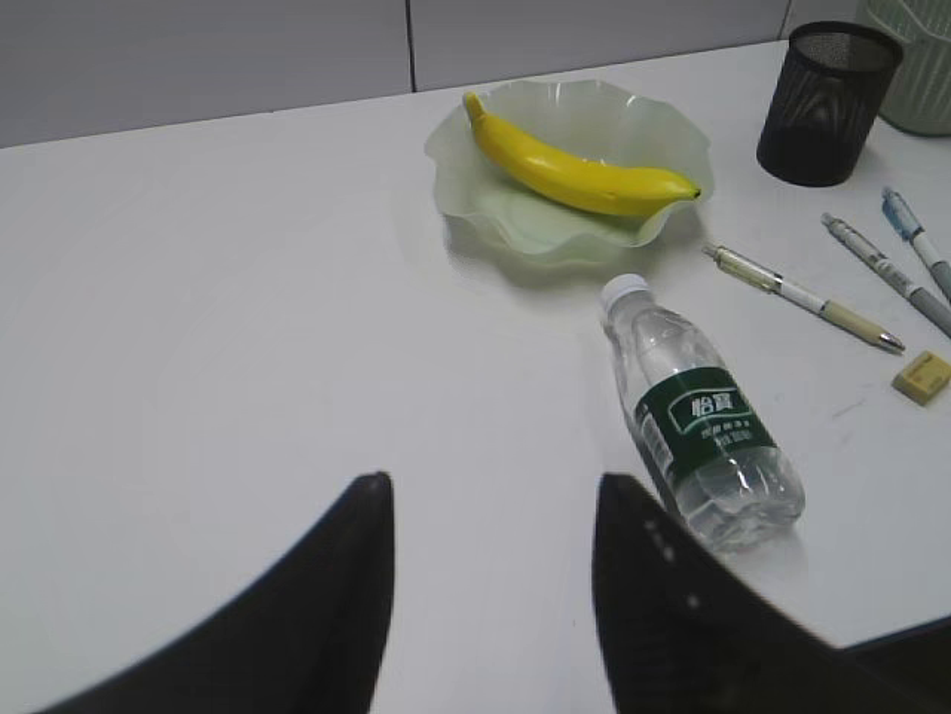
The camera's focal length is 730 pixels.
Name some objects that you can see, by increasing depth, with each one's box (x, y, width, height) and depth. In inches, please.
1. clear plastic water bottle: [602, 275, 202, 275]; 13.6 in
2. small yellow block: [892, 351, 59, 55]; 17.3 in
3. pen: [701, 245, 204, 109]; 20.4 in
4. black mesh pen holder: [756, 21, 146, 165]; 21.1 in
5. pen: [822, 213, 129, 123]; 21.4 in
6. yellow banana: [464, 92, 236, 124]; 21.4 in
7. pen: [883, 187, 68, 113]; 22.2 in
8. pale green bowl: [425, 80, 290, 182]; 24.0 in
9. light green basket: [857, 0, 94, 135]; 24.5 in

